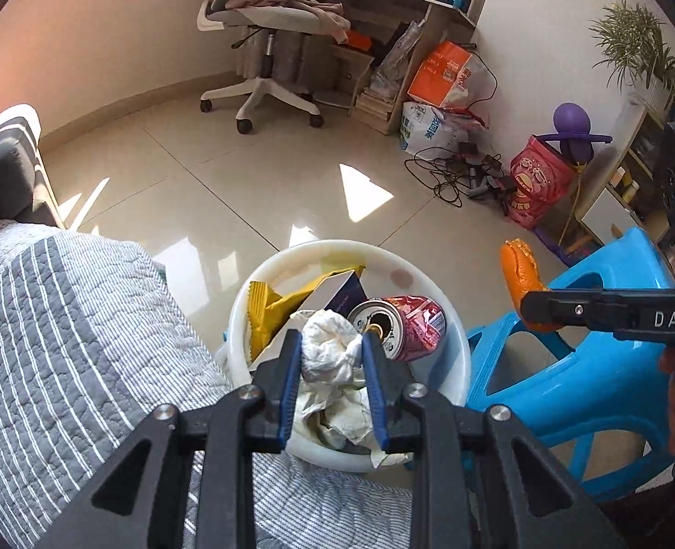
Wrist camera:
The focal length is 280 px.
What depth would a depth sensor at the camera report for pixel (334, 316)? Close to 13.7 centimetres.
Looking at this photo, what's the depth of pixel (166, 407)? Roughly 6.4 centimetres from the viewpoint.
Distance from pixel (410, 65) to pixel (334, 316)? approx 125.2 centimetres
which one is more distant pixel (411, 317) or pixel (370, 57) Pixel (370, 57) is deeper.
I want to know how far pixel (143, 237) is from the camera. Roughly 56.3 centimetres.
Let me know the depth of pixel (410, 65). That's 93.0 centimetres.
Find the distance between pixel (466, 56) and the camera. Maybe 79.6 centimetres.
